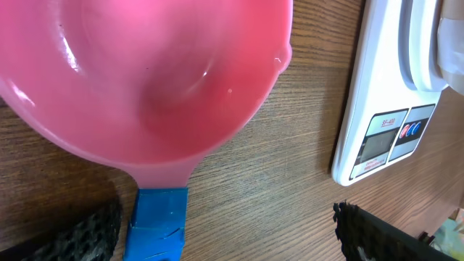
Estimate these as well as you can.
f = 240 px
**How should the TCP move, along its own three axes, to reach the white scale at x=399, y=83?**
right 0.123 m, up 0.028 m and forward 0.099 m

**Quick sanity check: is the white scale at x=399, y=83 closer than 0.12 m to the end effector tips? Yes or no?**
no

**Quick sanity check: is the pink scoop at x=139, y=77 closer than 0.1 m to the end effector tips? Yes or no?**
yes

